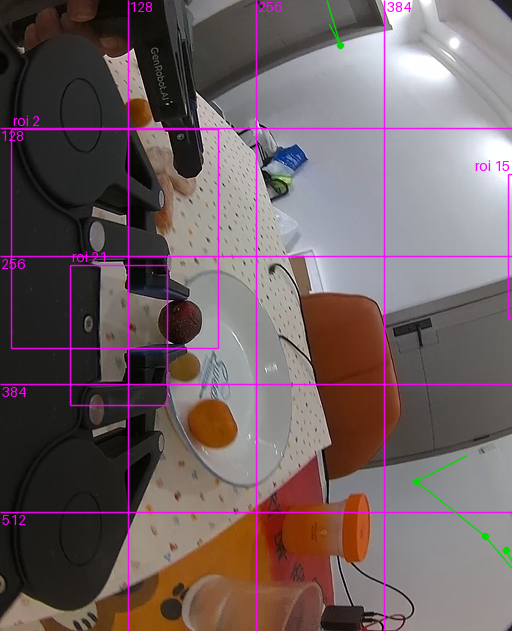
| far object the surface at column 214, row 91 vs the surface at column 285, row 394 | surface at column 214, row 91 |
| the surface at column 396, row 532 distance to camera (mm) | 799 |
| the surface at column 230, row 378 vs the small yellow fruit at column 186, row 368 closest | small yellow fruit at column 186, row 368 |
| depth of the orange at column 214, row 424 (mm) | 228 |
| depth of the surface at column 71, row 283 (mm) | 50 |
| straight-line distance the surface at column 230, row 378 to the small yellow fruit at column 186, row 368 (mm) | 93 |
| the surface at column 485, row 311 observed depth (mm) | 1319 |
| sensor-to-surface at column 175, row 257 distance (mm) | 293 |
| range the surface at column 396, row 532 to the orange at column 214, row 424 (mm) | 1070 |
